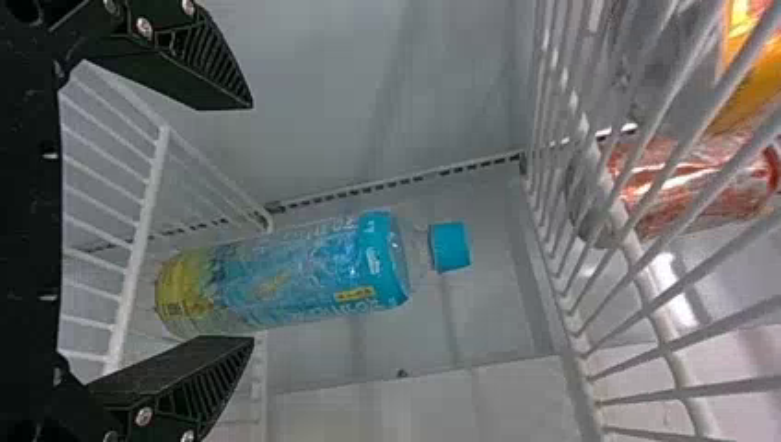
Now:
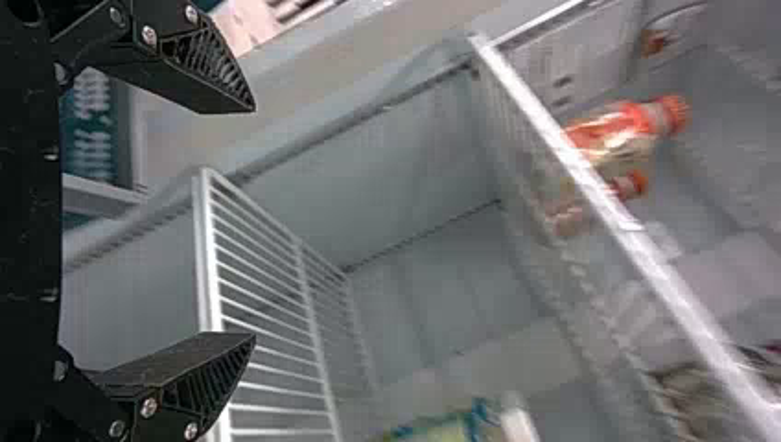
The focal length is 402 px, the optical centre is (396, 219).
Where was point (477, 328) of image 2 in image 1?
[440, 344]
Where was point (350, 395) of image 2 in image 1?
hidden
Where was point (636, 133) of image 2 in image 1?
out of view
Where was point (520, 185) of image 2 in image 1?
[576, 111]
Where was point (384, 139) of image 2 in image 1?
out of view
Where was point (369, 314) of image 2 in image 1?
hidden
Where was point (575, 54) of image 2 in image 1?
out of view
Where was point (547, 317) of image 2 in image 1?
[548, 355]
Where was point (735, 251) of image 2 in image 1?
out of view
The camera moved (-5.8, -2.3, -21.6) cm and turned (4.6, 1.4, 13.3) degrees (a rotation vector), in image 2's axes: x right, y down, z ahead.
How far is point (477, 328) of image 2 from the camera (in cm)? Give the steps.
In image 1: (440, 344)
Lens distortion: small
Without the rotation = (440, 344) rotated by (-4.6, -1.4, -13.3) degrees = (463, 367)
Shift in y = 367 − 328 = 39 px
Pixels from centre = 367 − 219 = 148 px
Depth = (focal length × move down − pixels from centre × move ahead) ÷ shift = (402 × (-2.3) − 148 × (-21.6)) ÷ 39 = (-924.6 − (-3196.8)) ÷ 39 = 2272.2 ÷ 39 = 58.3 cm
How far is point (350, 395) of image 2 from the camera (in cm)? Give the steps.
In image 1: hidden, so can't triangulate
Depth ≈ 51.6 cm
